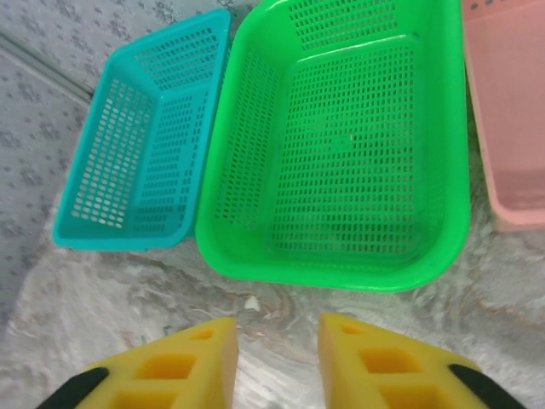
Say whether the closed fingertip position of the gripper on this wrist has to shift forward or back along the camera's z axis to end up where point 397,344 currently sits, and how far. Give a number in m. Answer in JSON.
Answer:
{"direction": "back", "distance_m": 0.021}

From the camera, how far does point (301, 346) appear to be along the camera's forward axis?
372 mm

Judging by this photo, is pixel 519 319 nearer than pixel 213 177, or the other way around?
pixel 519 319

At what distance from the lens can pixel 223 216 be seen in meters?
0.39

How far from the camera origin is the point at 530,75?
35.1 centimetres

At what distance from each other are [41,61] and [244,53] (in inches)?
21.93

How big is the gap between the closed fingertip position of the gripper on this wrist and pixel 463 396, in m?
0.05

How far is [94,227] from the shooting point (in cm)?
52.1

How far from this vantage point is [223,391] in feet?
0.24

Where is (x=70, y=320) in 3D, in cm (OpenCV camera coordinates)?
(-34.3, 19.5, 55.6)

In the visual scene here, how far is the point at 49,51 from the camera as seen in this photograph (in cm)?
70.0

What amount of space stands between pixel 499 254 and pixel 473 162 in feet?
0.33

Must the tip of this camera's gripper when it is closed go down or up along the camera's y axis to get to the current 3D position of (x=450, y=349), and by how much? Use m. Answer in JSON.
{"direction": "down", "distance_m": 0.100}

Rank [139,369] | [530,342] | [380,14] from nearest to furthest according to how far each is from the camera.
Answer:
[139,369], [530,342], [380,14]

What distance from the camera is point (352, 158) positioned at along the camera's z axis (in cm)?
41.2

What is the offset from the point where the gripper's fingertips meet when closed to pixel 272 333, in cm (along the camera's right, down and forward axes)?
(-0.2, 11.6, 29.7)

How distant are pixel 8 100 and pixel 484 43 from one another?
855 millimetres

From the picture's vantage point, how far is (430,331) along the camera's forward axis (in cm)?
32.1

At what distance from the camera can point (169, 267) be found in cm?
49.5

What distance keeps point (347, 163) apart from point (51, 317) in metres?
0.57

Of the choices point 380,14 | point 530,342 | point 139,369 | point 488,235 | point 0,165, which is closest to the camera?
point 139,369

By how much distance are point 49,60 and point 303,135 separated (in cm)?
63.4

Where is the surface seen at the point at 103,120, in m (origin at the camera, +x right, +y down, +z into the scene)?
(-0.283, -0.140, 0.549)

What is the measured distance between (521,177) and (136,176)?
55.2 centimetres

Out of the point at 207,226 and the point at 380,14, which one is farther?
the point at 380,14

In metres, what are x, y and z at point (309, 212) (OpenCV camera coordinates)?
(0.044, 0.010, 0.414)

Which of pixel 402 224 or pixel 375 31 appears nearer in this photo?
pixel 402 224
